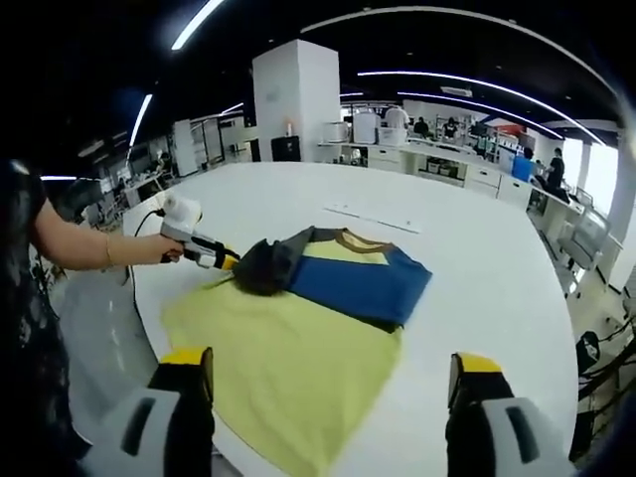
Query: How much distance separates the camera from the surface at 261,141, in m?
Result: 2.84 m.
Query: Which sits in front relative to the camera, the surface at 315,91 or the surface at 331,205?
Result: The surface at 331,205.
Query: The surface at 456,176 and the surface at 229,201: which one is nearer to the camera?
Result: The surface at 229,201.
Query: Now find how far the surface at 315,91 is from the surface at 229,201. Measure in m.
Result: 2.64 m.
